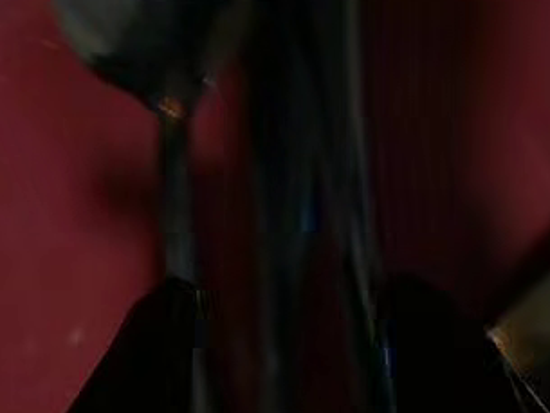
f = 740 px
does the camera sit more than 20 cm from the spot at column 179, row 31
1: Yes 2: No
2
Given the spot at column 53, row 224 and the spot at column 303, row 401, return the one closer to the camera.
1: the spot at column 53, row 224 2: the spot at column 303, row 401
2
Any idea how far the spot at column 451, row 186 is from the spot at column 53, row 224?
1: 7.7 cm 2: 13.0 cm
1
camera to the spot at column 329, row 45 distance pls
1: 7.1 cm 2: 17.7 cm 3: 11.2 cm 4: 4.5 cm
3
